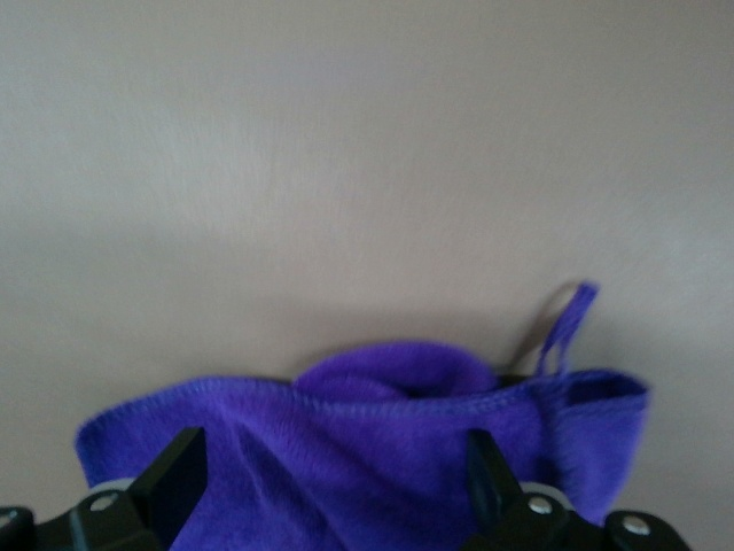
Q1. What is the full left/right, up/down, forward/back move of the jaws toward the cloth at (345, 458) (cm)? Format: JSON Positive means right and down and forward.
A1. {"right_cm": 0.2, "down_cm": 0.0, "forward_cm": -1.4}

